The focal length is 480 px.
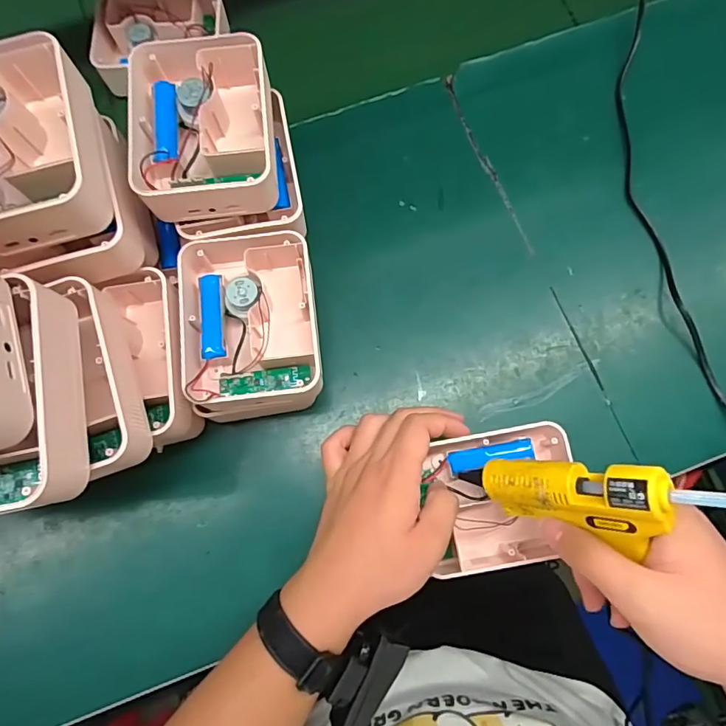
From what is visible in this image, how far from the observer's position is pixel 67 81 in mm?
303

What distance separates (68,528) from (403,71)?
2.044 ft

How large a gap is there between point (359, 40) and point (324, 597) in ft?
1.99

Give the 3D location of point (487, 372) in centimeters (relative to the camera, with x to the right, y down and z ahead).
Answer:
(11.0, 0.9, 42.6)

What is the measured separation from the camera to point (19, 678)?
0.37 meters

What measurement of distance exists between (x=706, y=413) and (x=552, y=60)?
37.4cm

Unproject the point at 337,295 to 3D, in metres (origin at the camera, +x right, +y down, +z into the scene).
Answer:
(-0.023, -0.061, 0.437)

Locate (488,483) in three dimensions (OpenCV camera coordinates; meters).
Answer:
(0.089, 0.085, 0.340)

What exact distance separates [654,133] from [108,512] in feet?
2.02

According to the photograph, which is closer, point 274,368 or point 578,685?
point 274,368

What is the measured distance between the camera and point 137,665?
0.37 meters

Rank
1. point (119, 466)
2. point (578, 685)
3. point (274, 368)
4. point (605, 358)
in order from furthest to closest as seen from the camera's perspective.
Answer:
point (578, 685) → point (605, 358) → point (274, 368) → point (119, 466)

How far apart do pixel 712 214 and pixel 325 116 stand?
38.3 centimetres

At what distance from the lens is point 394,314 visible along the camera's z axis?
17.22 inches

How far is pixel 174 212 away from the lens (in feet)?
1.16

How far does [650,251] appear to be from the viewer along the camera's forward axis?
0.45 metres

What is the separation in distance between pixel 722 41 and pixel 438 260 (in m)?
0.38

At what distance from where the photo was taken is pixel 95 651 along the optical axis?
375 millimetres

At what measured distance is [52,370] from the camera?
0.857ft

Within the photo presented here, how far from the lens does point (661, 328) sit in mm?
435

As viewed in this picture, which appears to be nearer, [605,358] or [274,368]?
[274,368]

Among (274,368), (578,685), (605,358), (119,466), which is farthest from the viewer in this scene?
(578,685)
